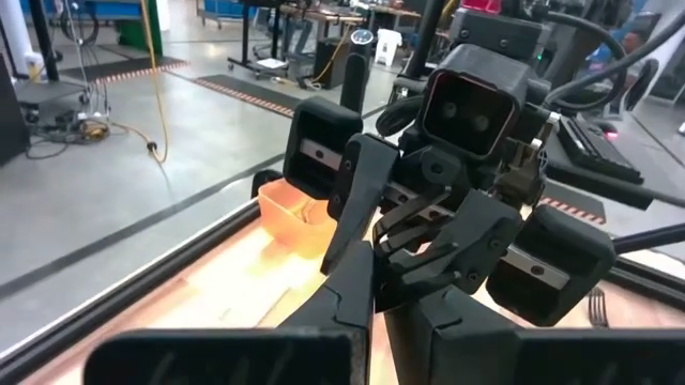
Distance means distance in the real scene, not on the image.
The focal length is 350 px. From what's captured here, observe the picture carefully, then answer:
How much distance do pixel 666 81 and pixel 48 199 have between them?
23.068ft

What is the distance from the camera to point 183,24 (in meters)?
5.537

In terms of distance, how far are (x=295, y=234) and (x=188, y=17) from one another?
21.725ft

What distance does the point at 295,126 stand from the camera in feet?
0.714

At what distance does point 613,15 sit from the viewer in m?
0.376

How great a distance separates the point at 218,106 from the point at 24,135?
1513mm

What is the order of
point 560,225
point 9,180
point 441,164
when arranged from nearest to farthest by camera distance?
point 560,225
point 441,164
point 9,180

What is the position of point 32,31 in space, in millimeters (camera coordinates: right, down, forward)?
(-2496, -1310, 2742)

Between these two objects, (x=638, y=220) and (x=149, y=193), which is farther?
(x=638, y=220)

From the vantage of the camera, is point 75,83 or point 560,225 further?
point 75,83

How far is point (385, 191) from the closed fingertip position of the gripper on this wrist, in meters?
0.099

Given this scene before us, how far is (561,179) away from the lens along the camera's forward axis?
0.888 meters

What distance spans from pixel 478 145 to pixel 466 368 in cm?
16.2

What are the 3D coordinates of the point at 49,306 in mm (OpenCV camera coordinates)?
(-1099, 412, 1274)

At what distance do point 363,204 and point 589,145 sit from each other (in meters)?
1.011

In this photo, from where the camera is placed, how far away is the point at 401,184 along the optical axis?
0.673ft

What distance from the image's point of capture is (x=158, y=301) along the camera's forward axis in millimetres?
400

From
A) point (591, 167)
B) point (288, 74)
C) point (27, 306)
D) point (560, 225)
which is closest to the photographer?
point (560, 225)

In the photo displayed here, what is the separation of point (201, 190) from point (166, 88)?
1.948 m

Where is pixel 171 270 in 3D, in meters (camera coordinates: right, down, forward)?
(-0.218, 0.093, 0.432)

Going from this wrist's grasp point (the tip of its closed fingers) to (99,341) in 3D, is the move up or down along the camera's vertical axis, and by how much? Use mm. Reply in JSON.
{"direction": "down", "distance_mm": 129}

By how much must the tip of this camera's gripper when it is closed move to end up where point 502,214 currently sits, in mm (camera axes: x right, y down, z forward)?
(65, -10, 55)

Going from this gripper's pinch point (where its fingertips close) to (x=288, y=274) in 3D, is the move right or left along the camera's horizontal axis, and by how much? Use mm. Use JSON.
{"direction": "left", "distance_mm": 88}

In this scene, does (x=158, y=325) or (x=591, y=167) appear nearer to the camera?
(x=158, y=325)

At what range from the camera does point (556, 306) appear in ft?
0.582

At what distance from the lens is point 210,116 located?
3.065 m

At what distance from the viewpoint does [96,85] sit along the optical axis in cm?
305.7
